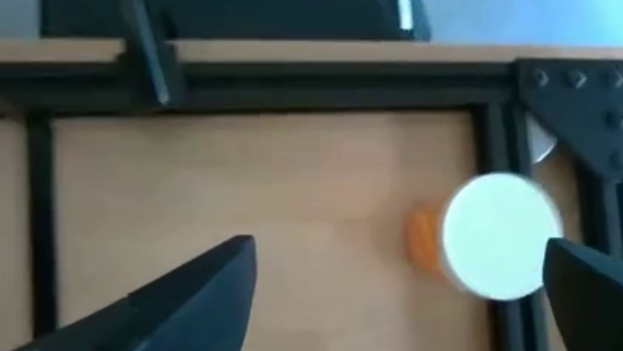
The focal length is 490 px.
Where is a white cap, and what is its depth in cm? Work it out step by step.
Location: (502, 218)
Endpoints: (475, 294), (520, 175)
Apparent size = √((520 − 475)² + (294 − 175)²) = 127 px
Actual size ≈ 4.6 cm
Depth = focal length × actual size ÷ apparent size = 490 × 4.6 ÷ 127 = 17.7 cm
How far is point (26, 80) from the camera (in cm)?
19.9
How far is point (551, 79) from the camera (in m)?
0.233
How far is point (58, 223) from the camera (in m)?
0.211
